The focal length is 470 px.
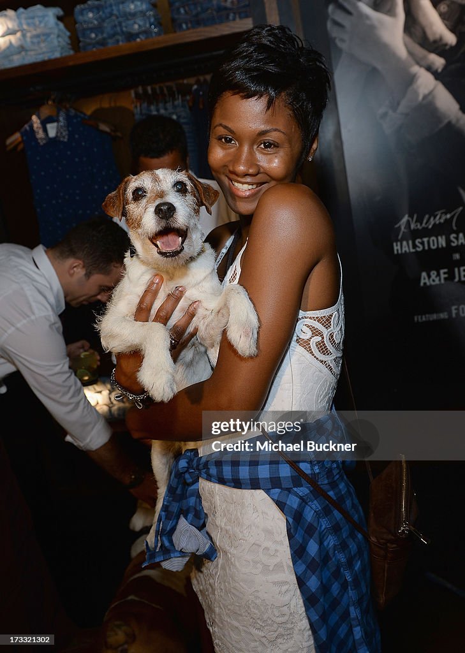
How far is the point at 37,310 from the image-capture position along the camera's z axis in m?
2.70

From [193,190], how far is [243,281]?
0.97 m

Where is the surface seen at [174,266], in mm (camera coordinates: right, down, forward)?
(-225, -231, 1816)

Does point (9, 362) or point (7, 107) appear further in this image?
point (7, 107)

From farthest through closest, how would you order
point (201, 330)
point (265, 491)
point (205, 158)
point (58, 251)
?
point (205, 158) > point (58, 251) > point (201, 330) > point (265, 491)

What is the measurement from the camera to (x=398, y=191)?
2877 millimetres

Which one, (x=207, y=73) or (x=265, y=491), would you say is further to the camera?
(x=207, y=73)

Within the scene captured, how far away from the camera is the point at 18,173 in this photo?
13.3ft

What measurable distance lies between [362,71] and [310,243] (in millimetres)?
2115

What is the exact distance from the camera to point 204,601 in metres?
1.47

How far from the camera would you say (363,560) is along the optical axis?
1365 millimetres

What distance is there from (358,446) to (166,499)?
0.65 meters

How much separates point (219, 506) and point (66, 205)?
3.30m

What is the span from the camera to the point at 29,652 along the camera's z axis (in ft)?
7.38

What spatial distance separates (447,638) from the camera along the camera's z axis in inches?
97.7

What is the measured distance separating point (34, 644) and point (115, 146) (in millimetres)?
3654

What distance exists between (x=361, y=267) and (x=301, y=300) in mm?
1889

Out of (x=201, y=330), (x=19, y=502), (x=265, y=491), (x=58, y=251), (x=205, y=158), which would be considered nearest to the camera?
(x=265, y=491)

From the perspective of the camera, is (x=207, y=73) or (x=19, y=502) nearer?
(x=19, y=502)

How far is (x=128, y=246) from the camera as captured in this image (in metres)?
3.15

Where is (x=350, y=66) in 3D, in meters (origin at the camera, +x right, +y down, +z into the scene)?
(0.70, -1.53, 2.76)

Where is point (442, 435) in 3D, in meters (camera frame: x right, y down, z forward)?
(1.37, 0.71, 3.06)

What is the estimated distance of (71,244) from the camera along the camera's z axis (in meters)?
3.07
